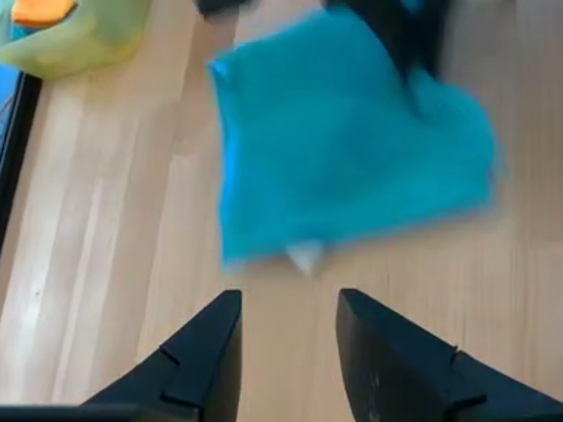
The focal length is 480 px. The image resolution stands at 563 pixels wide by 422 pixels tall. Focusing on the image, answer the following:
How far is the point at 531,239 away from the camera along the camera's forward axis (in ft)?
0.704

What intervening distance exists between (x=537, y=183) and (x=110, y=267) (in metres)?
0.293

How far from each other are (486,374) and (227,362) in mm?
40

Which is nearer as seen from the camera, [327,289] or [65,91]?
[327,289]

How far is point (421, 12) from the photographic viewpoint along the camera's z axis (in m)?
0.229

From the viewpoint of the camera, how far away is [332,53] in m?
0.283

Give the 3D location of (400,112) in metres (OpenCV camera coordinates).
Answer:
(0.062, -0.052, 0.260)

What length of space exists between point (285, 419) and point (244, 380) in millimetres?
34

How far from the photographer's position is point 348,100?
27.3 cm

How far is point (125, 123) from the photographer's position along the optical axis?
41.0 cm

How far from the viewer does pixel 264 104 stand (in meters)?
0.295

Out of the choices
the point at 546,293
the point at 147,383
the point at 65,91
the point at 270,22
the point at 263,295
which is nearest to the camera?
the point at 147,383

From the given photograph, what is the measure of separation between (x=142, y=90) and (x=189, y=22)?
6.9cm

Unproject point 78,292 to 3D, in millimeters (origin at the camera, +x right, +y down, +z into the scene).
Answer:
(-169, 68, 378)

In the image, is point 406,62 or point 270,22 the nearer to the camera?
point 406,62

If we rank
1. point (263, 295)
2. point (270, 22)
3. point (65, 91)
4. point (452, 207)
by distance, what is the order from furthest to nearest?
point (65, 91) > point (270, 22) > point (263, 295) > point (452, 207)

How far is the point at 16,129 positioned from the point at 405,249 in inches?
17.73

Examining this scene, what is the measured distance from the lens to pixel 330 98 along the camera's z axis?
27.8 centimetres

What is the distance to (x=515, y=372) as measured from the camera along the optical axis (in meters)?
0.202

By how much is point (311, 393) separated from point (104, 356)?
0.176 metres

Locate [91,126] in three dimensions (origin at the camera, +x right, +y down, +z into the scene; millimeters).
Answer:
(-180, -80, 439)

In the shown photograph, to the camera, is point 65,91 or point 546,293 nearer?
point 546,293

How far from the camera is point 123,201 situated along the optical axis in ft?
1.247
